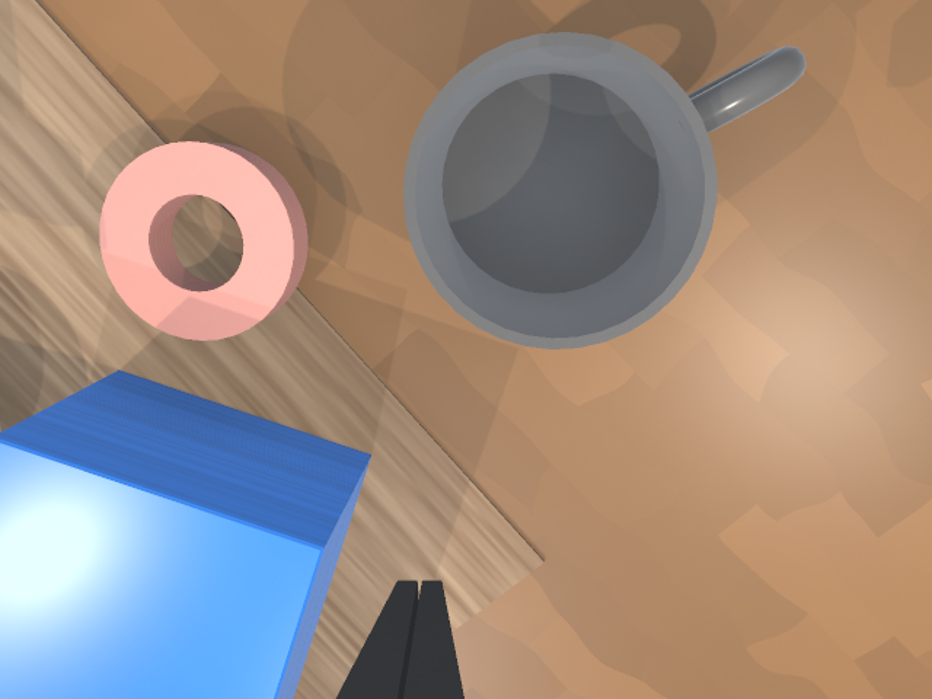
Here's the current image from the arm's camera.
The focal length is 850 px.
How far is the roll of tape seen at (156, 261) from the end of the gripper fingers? 19.4 centimetres
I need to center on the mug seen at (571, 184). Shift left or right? right
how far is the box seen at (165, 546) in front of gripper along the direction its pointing 10.1 centimetres
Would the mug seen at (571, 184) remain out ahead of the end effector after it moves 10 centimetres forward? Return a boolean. true
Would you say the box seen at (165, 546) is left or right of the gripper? left
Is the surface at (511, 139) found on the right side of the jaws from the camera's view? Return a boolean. true
